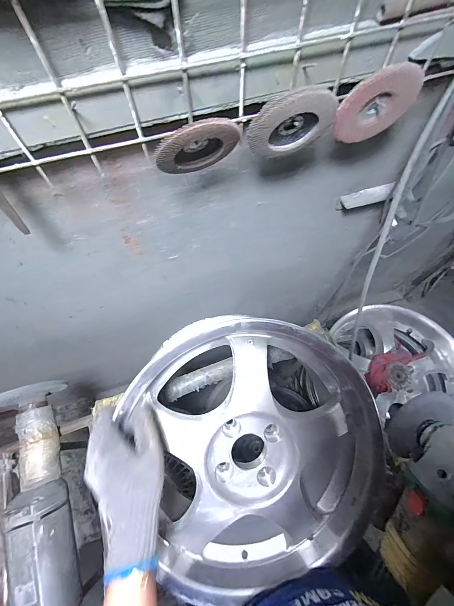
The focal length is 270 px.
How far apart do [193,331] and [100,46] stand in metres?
0.466

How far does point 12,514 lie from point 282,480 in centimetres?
42.6

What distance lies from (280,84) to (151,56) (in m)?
0.131

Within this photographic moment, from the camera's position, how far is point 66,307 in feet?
1.958

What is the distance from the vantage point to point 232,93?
279mm

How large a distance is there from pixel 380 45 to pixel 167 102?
0.228 meters

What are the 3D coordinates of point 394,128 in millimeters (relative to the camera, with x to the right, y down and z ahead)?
(265, -276, 430)

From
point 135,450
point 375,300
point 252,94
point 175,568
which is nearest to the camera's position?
point 252,94

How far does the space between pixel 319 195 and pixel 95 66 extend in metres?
0.408

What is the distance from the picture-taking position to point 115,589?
28.9cm

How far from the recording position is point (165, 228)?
0.491 metres

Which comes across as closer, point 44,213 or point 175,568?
point 44,213

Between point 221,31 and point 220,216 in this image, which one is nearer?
point 221,31

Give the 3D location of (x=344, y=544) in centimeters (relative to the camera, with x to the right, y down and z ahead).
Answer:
(18.7, 38.5, 43.4)

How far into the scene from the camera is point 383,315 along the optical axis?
0.971 metres

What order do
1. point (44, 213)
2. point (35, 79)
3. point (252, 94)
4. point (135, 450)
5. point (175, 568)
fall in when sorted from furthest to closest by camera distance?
point (175, 568) > point (44, 213) > point (135, 450) > point (252, 94) > point (35, 79)

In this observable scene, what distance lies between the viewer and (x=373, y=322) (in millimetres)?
981

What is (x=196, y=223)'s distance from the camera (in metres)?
0.502

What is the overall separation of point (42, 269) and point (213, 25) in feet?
1.444

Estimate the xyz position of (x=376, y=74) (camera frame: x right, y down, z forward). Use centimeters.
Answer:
(15.4, -23.6, 28.2)

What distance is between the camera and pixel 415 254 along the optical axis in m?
1.151

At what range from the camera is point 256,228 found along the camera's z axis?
1.819 feet

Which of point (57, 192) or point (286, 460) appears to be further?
point (286, 460)
